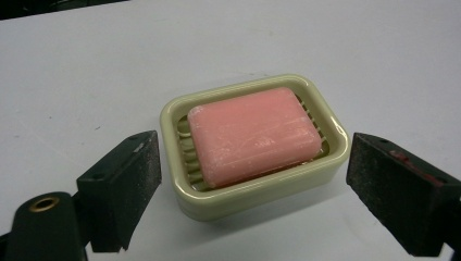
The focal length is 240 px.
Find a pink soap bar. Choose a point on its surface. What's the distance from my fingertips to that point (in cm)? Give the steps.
Where the fingertips would meet: at (250, 146), depth ≈ 11.4 cm
Pink soap bar: at (253, 132), depth ≈ 14.5 cm
Forward = object depth − fingertip depth = 14.5 − 11.4 = 3.1 cm
Right of the fingertips ≈ 0.5 cm
Down from the fingertips ≈ -0.7 cm
Total distance = √(forward² + right² + down²) = √(3.1² + 0.5² + (-0.7)²) = 3.2 cm
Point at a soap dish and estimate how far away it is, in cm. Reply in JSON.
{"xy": [207, 203], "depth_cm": 13.6}
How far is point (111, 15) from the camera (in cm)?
28.2
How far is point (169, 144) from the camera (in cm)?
15.3
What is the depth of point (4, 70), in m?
0.23
